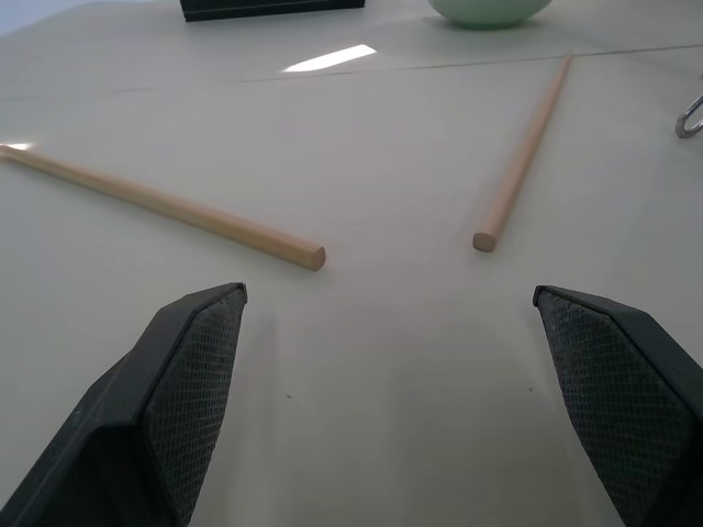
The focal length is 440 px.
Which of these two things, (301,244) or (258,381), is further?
(301,244)

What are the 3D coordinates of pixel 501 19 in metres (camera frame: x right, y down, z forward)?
(0.122, -0.199, 0.344)

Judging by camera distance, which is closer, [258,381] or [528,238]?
[258,381]

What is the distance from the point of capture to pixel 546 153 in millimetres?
189

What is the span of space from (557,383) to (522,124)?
0.151 metres

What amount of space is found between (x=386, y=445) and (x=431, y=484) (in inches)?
0.51

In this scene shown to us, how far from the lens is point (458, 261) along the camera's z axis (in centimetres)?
14.1

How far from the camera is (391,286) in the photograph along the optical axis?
13.4cm

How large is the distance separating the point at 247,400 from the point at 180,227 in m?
0.085

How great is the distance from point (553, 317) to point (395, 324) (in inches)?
1.69

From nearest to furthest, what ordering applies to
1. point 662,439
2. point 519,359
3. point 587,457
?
point 662,439 < point 587,457 < point 519,359

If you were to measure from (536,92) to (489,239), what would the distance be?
148 millimetres

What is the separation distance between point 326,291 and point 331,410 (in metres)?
0.040

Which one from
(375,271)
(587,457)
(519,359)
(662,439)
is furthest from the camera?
(375,271)

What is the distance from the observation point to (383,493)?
0.294ft

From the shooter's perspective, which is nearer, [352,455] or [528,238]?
[352,455]

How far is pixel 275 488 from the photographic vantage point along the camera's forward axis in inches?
3.61

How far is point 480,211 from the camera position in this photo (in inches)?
6.32

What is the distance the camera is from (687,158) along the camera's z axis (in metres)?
0.180

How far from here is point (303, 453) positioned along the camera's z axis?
0.320 feet

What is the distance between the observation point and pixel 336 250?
149 mm

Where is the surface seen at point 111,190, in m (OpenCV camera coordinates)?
(-0.103, -0.033, 0.186)

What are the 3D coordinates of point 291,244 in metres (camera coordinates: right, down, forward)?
(-0.020, -0.007, 0.146)
